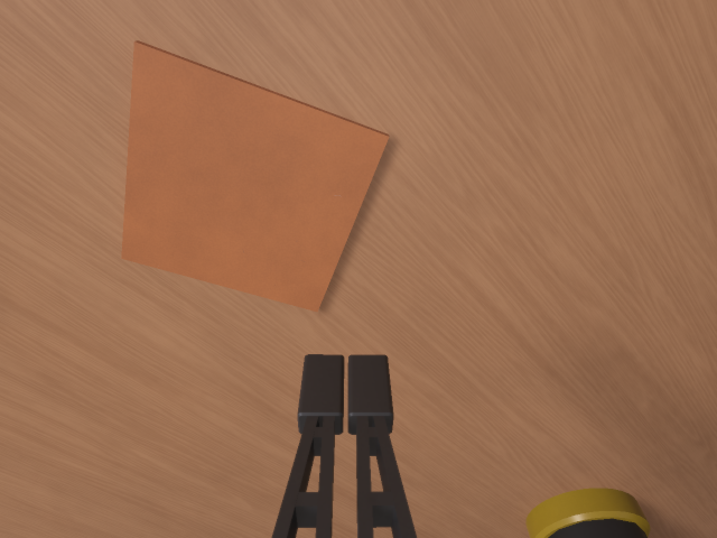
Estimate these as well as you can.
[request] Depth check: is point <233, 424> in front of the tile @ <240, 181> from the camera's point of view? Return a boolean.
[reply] False
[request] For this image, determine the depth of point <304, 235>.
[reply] Approx. 19.3cm
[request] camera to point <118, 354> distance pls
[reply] Approx. 24.0cm
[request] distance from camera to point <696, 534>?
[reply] Approx. 37.0cm
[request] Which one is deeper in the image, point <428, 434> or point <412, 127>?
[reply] Point <428, 434>
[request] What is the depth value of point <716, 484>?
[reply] Approx. 32.3cm
